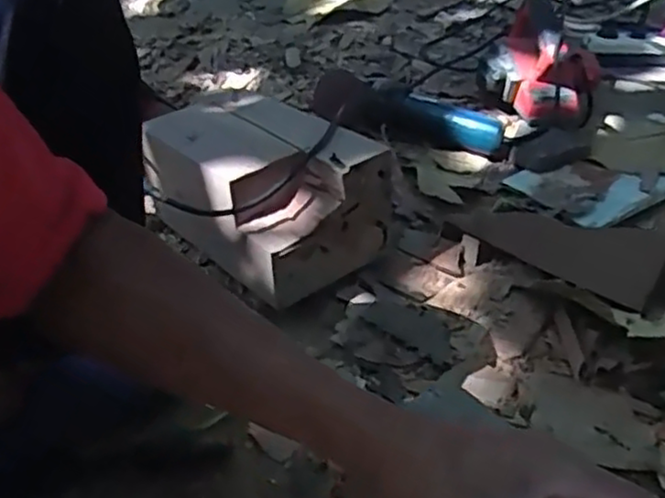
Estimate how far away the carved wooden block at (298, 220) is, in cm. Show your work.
Opposite edges: (144, 168), (392, 168)
Physical size ≈ 29.8 cm
Apparent size = 392 - 144 = 248 px
Focal length ≈ 680 px
Depth = focal length · physical size / apparent size = 680 · 29.8 / 248 = 81.7 cm
